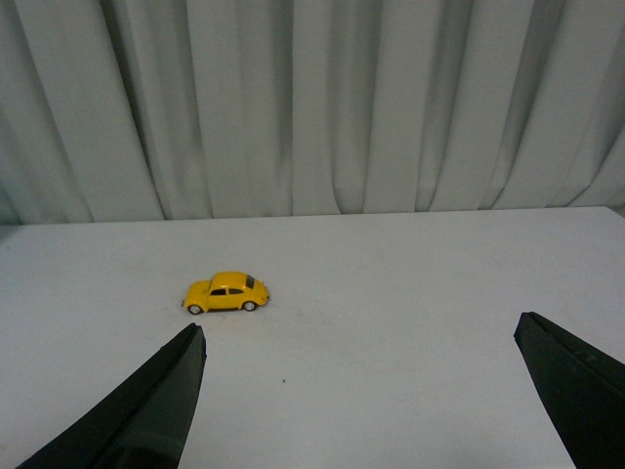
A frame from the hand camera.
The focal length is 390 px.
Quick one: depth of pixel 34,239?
Close to 66.5 centimeters.
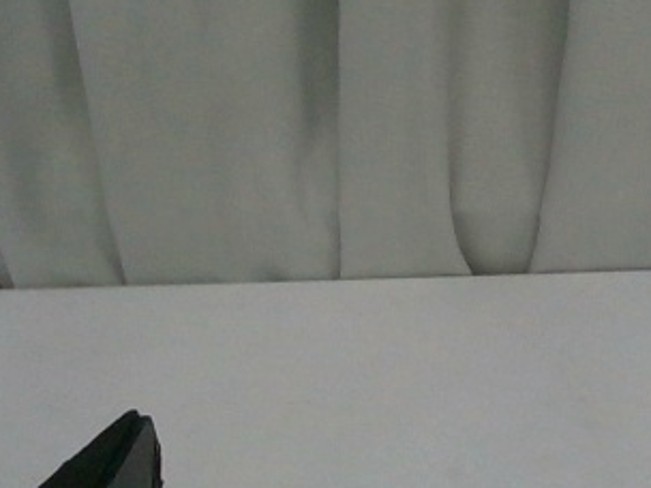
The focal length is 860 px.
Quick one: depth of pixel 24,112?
Close to 52.2 centimeters.
